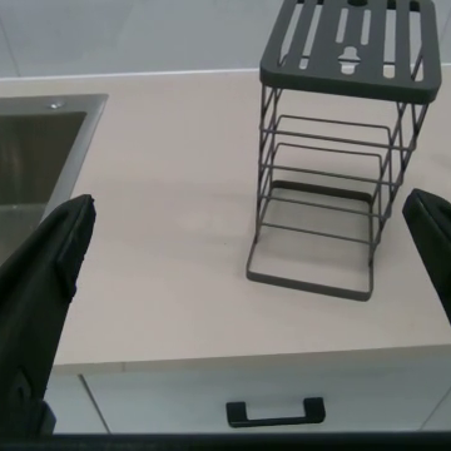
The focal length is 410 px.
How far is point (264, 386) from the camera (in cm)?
38.9
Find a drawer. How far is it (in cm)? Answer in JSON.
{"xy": [381, 393], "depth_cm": 41.2}
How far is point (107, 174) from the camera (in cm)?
49.6
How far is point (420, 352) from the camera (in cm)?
32.7
